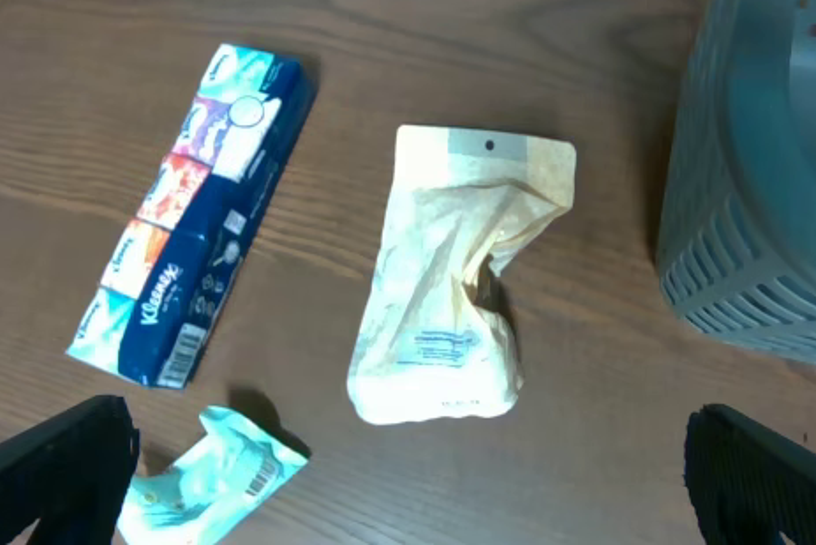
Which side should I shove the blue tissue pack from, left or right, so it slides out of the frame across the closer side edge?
right
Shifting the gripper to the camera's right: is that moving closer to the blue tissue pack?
no
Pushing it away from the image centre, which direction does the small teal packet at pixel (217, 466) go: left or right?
left
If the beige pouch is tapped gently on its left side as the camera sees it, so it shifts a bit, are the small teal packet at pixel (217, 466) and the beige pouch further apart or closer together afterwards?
further apart
